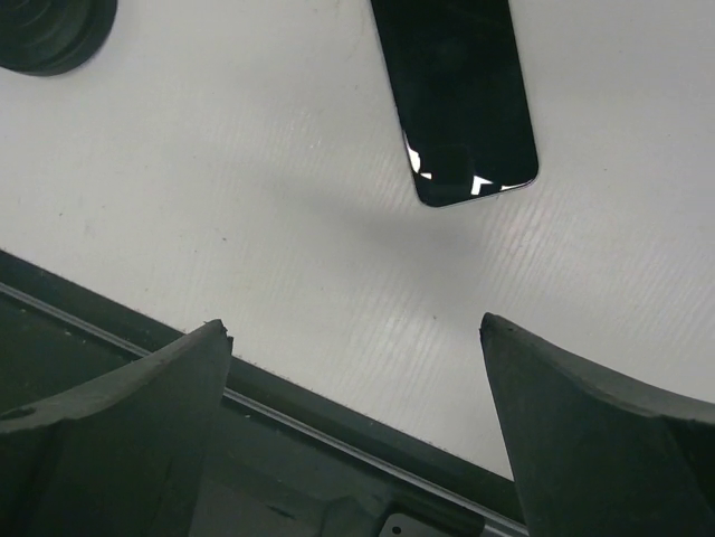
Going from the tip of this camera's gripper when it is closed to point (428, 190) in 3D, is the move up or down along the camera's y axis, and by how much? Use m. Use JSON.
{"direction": "up", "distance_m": 0.066}

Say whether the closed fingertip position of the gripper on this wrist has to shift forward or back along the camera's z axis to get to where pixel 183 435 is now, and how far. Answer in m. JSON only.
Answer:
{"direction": "back", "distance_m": 0.040}

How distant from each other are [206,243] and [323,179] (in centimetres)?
9.1

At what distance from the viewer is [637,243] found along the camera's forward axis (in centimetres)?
24.3

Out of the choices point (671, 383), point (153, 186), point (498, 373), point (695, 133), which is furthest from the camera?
point (153, 186)

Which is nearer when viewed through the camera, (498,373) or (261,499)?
(498,373)

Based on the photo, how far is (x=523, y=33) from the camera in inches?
9.11

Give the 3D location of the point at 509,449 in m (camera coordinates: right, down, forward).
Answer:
(0.043, 0.050, 0.123)

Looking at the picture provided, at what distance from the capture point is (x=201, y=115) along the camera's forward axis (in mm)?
272

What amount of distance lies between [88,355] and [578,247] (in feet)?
1.127

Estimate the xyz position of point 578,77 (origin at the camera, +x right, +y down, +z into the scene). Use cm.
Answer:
(11.7, -10.5, 23.1)

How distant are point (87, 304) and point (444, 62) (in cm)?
29.2

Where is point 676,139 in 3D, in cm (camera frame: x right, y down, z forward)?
(16.8, -7.2, 22.9)

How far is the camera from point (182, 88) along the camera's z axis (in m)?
0.271

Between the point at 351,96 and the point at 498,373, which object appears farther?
the point at 351,96

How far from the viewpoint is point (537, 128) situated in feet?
0.786

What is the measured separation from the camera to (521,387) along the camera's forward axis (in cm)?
11.3

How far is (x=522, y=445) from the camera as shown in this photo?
0.372 ft

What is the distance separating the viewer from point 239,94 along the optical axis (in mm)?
265

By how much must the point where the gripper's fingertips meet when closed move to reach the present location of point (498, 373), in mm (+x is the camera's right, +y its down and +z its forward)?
(44, 12, -18)

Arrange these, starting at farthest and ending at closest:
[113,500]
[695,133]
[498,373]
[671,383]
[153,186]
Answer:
[153,186] → [671,383] → [695,133] → [498,373] → [113,500]

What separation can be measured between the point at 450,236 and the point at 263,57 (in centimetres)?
15.5

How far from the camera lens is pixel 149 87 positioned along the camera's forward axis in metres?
0.274

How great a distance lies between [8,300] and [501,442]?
37.1 centimetres

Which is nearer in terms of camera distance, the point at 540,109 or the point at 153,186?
the point at 540,109

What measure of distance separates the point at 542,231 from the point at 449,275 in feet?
0.193

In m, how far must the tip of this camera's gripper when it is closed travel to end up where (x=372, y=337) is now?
0.135
